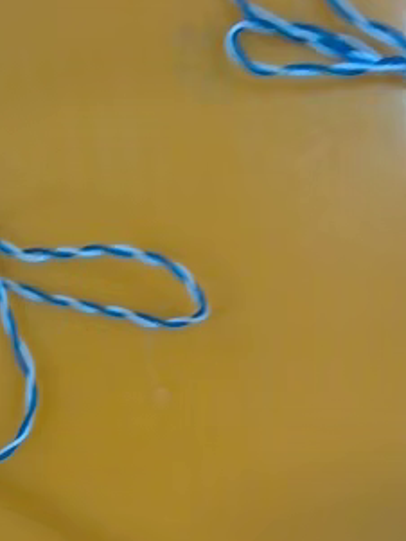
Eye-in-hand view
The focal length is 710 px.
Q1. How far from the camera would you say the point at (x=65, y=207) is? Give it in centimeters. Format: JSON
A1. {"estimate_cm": 17.3}

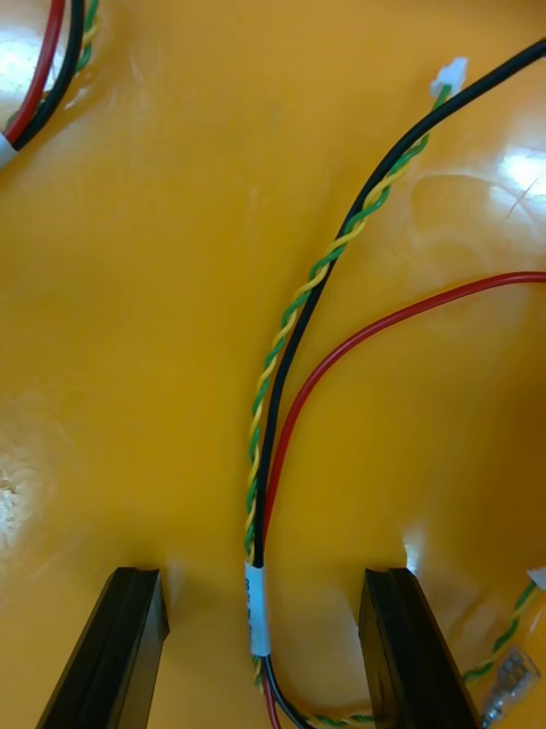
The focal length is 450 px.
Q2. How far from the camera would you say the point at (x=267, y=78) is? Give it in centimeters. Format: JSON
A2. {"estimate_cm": 7.6}

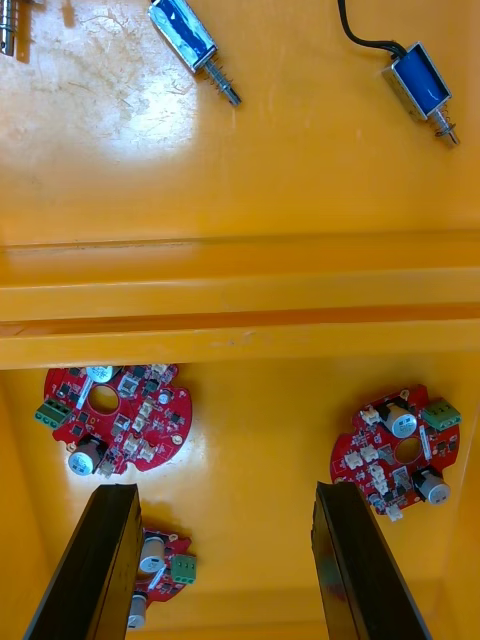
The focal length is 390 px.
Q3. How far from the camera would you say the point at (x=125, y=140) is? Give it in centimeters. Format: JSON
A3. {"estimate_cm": 19.6}

